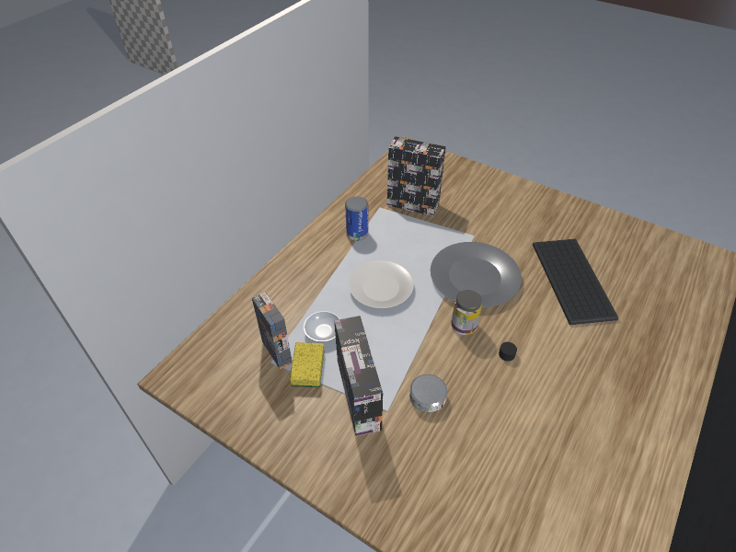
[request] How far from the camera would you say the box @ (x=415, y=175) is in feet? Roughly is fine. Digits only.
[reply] 5
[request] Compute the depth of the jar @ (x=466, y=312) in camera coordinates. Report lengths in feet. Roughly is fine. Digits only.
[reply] 4
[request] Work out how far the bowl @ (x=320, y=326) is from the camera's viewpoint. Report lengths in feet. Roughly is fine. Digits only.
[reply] 5
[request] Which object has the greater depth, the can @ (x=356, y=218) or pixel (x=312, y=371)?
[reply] can @ (x=356, y=218)
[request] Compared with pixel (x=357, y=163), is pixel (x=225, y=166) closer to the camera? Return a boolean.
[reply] true
